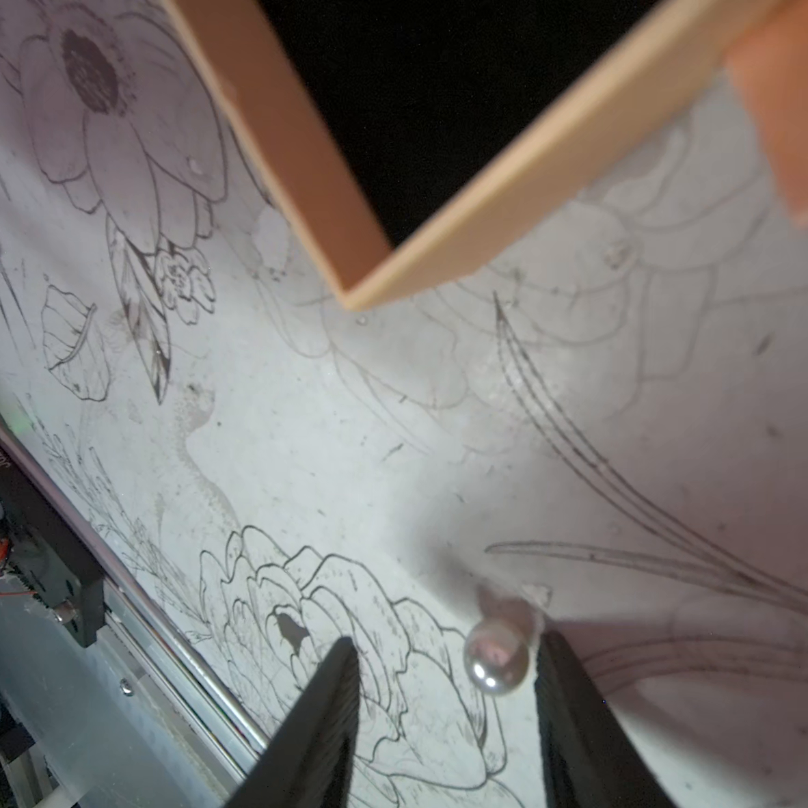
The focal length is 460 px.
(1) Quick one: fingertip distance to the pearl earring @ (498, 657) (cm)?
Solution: around 1.0 cm
